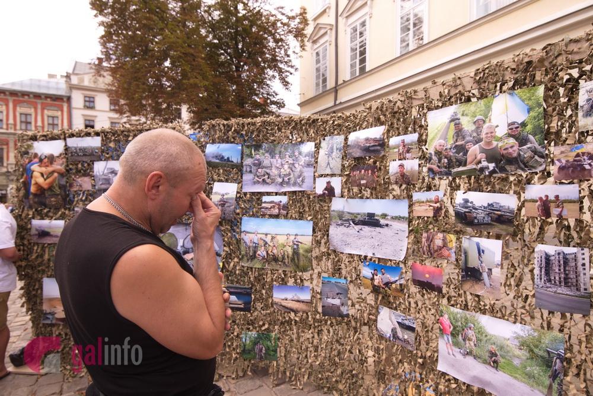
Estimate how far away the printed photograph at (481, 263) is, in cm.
196.7
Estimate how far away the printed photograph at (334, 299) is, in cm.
286.9
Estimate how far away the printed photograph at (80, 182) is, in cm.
365.6
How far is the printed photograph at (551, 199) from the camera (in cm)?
171.5
